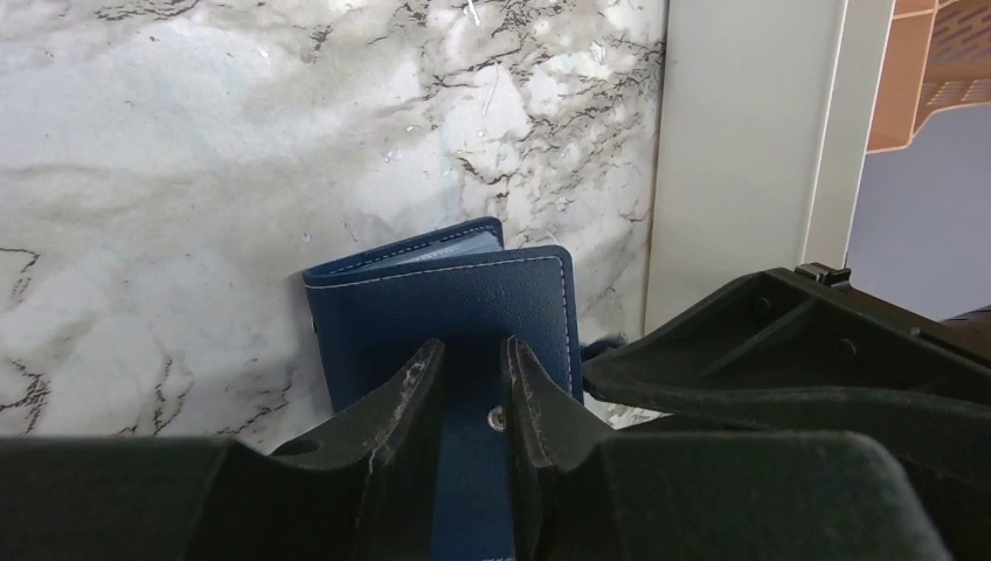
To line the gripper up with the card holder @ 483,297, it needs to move 2mm to the right.
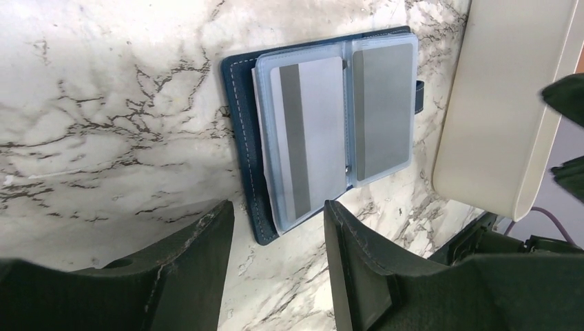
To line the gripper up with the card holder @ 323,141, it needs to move 24mm to the right.
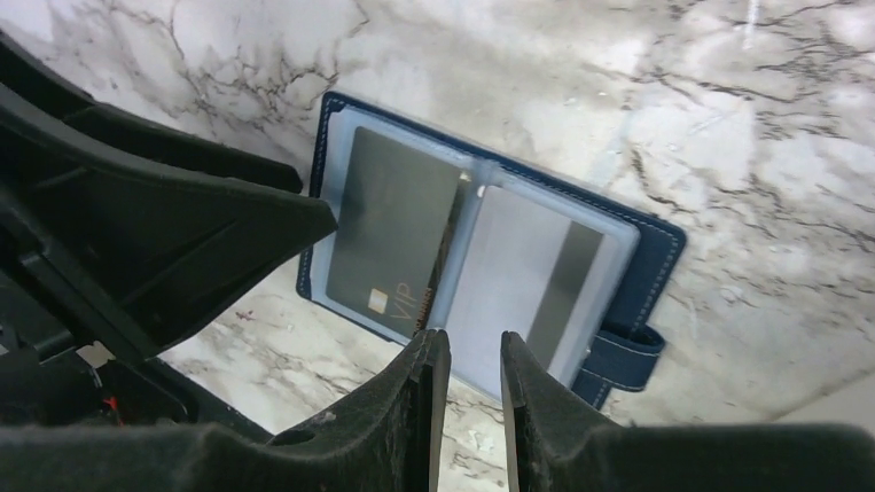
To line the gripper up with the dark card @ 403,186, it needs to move 30mm to the left.
